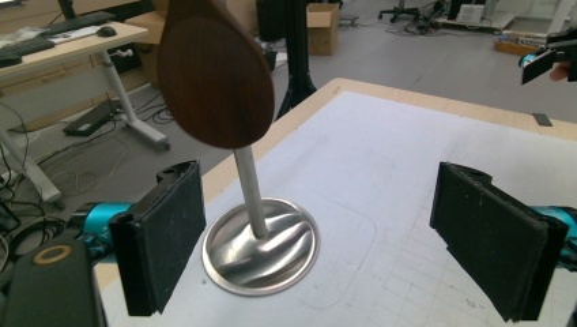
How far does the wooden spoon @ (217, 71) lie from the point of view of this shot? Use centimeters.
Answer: 18.0 cm
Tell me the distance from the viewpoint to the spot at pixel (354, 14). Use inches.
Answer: 146.9 in
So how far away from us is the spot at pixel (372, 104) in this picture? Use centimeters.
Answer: 63.8 cm
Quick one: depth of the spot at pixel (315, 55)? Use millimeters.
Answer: 2750 mm
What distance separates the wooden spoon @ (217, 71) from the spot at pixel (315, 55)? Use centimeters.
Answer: 275.6 cm
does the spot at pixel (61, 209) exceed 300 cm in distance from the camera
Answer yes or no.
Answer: no
